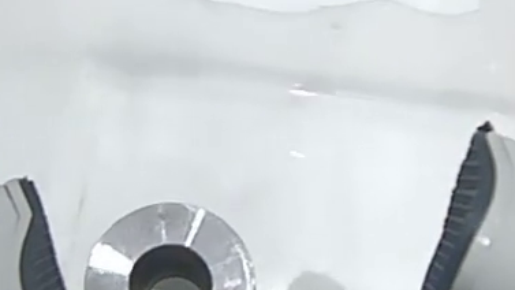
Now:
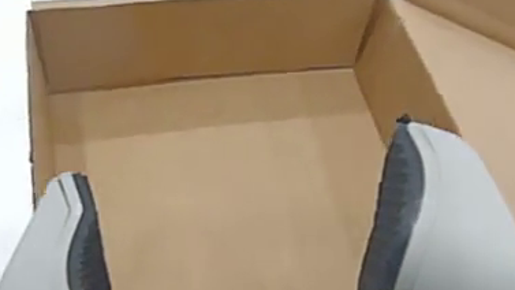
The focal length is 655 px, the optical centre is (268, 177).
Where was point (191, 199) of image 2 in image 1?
out of view
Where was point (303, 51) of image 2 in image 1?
out of view
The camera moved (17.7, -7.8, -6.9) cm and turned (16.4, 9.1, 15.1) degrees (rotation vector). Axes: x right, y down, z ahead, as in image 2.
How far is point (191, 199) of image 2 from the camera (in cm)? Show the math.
In image 1: out of view, so can't triangulate
Estimated depth ≈ 37.4 cm
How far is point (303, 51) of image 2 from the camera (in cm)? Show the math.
In image 1: out of view, so can't triangulate
Estimated depth ≈ 42.7 cm
